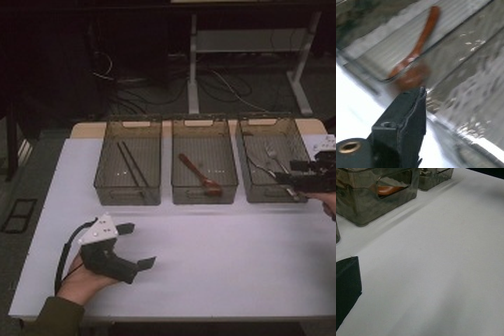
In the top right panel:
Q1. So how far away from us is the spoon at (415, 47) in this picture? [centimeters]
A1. Looks like 30.2 cm.

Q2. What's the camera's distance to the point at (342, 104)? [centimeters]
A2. The depth is 29.0 cm.

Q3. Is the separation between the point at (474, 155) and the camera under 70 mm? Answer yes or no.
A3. no

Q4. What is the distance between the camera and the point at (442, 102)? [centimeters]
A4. I'd estimate 18.6 cm.

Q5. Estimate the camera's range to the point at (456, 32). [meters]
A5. Maybe 0.209 m.

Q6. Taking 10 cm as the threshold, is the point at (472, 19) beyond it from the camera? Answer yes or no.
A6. yes

